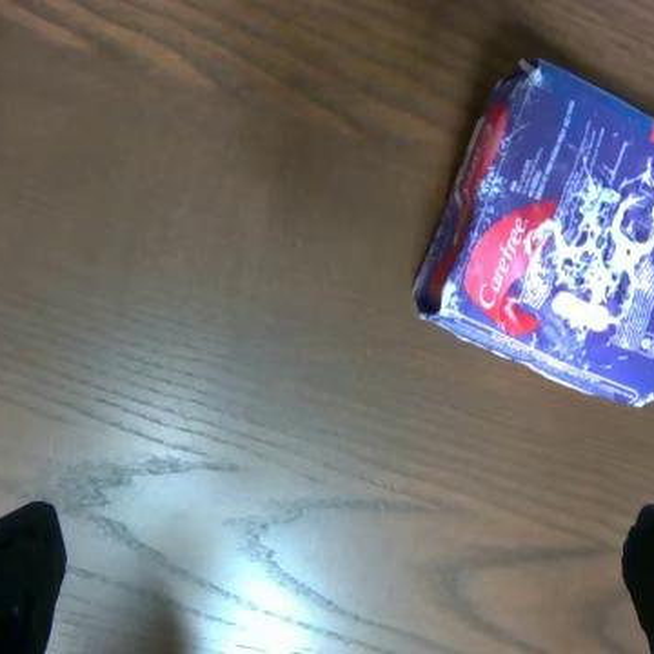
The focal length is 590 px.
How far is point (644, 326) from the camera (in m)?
0.272
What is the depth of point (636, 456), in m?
0.342
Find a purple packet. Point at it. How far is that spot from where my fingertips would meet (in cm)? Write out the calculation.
Where the fingertips would meet: pixel (337, 537), depth ≈ 9.5 cm
Purple packet: pixel (562, 271), depth ≈ 26.1 cm
Ahead = object depth - fingertip depth = 26.1 - 9.5 = 16.6 cm
Right of the fingertips ≈ 9.8 cm
Down from the fingertips ≈ -5.9 cm
Distance = sqrt(ahead^2 + right^2 + down^2) = sqrt(16.6^2 + 9.8^2 + (-5.9)^2) = 20.2 cm
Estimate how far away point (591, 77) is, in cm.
31.5
